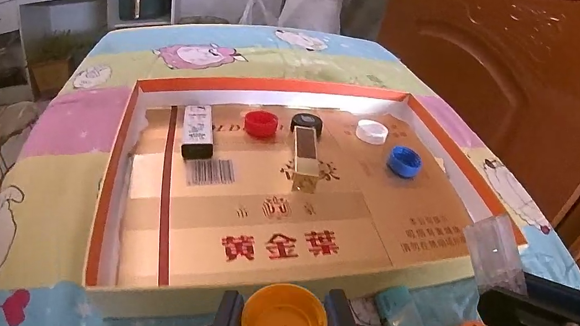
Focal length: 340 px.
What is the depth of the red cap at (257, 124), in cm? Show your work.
True size ≈ 3.0 cm
Endpoints: (243, 122), (277, 127)
Apparent size = √((277 - 243)² + (127 - 122)²) = 34 px
Depth = focal length · true size / apparent size = 340 · 3.0 / 34 = 30.0 cm
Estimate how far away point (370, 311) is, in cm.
19.7
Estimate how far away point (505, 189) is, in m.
0.324
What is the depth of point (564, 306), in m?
0.116
